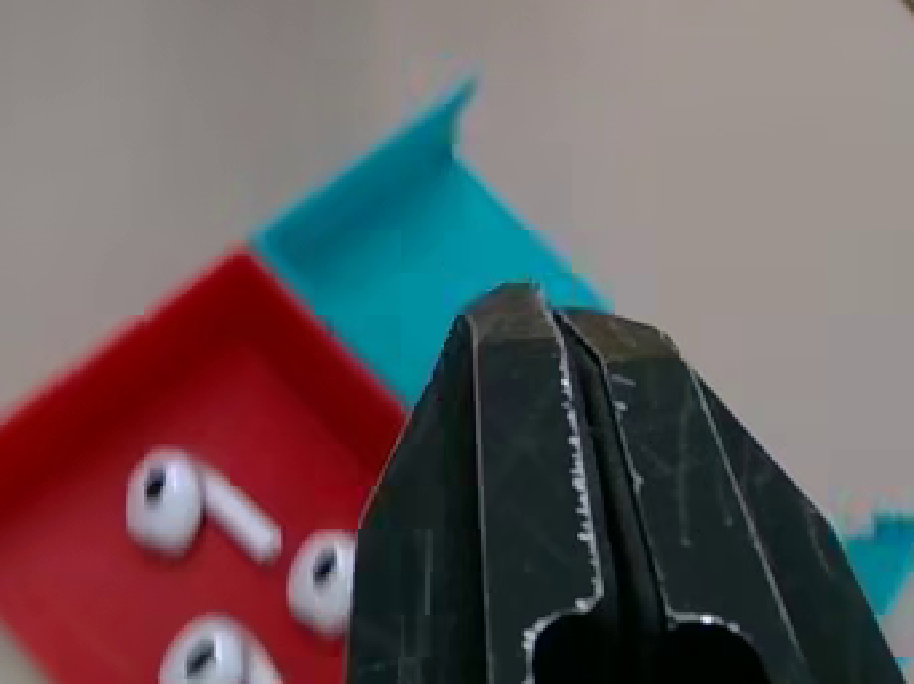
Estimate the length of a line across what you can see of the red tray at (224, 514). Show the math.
Physical size ≈ 7.6 cm
Opposite edges: (54, 678), (370, 375)
Apparent size = √((370 − 54)² + (678 − 375)²) = 438 px
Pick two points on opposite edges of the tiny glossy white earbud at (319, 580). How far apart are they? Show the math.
Physical size ≈ 1.8 cm
Opposite edges: (316, 630), (323, 532)
Apparent size = √((323 − 316)² + (630 − 532)²) = 98 px
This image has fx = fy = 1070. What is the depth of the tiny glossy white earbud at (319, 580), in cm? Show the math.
Depth = focal length × physical size / apparent size = 1070 × 1.8 / 98 = 19.7 cm
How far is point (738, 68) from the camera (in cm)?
31.4
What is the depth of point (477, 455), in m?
0.067
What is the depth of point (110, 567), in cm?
19.2
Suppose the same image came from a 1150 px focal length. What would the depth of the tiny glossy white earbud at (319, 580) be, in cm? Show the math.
Depth = focal length × physical size / apparent size = 1150 × 1.8 / 98 = 21.1 cm
